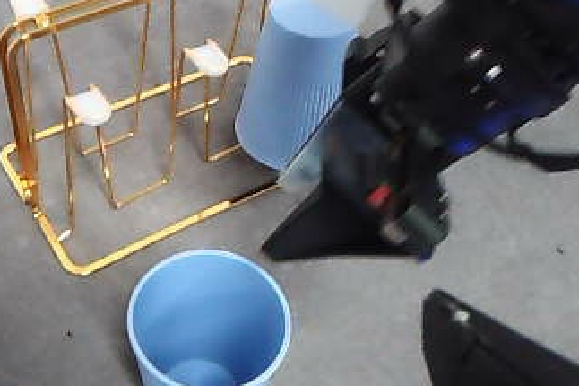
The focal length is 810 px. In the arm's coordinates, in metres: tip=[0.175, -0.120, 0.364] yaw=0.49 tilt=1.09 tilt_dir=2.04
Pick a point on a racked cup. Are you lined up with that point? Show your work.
Racked cup: pixel (293, 94)
Going straight down, the gripper lands: below the image
Gap right in the image ≈ 0.080 m
Gap up in the image ≈ 0.319 m
Image right, in the arm's axes = (cos(yaw), sin(yaw)) = (cos(0.49), sin(0.49)) = (0.882, 0.471)
Image up, in the arm's axes = (-sin(yaw), cos(yaw)) = (-0.471, 0.882)
Move = gap right * image right + gap up * image up = 0.080 * (0.882, 0.471) + 0.319 * (-0.471, 0.882) = (-0.080, 0.319) m
Target = tip + move = (0.175, -0.120) + (-0.080, 0.319) = (0.095, 0.199) m
Distance to move = sqrt((-0.080)^2 + 0.319^2) = 0.329 m
Lined up (within 0.02 m)? 0.329 >= 0.02, so no
